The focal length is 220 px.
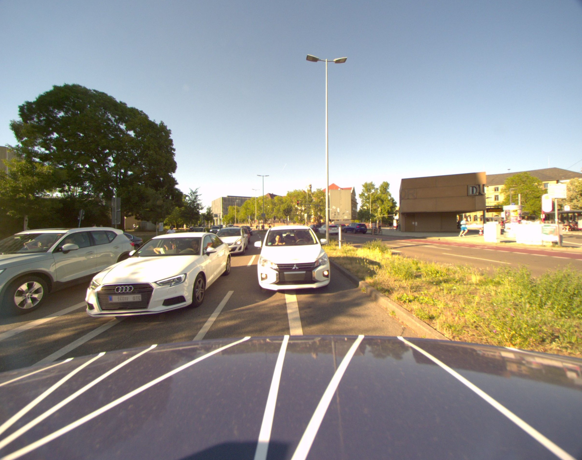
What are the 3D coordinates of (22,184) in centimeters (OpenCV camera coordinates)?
(-1090, -183, 869)

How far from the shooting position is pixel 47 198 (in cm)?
1003

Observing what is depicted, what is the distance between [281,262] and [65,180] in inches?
524

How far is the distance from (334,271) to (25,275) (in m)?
7.21

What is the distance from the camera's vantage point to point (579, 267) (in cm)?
791

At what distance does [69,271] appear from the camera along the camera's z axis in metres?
5.01

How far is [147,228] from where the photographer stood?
43212 millimetres

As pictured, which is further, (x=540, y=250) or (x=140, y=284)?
(x=540, y=250)

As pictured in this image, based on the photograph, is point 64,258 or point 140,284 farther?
point 64,258

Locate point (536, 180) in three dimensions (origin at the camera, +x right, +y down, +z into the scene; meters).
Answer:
(88.92, -17.99, 81.14)

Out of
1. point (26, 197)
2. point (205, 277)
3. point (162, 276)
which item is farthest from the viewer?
point (26, 197)

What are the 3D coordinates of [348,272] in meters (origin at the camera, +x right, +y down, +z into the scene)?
(1.74, 1.27, 6.69)

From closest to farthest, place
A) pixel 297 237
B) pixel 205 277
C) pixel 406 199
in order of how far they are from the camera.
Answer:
pixel 205 277 → pixel 297 237 → pixel 406 199

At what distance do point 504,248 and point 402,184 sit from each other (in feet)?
64.1

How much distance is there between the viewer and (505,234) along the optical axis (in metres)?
19.6

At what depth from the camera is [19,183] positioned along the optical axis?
344 inches

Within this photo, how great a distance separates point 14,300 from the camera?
13.0 feet

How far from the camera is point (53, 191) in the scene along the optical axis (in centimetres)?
1024

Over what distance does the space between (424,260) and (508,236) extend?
16.1 m

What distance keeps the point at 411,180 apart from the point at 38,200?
3514 cm

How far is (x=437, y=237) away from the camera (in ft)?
76.3

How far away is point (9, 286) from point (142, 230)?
4476 cm

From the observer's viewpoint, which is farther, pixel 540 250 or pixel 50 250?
pixel 540 250
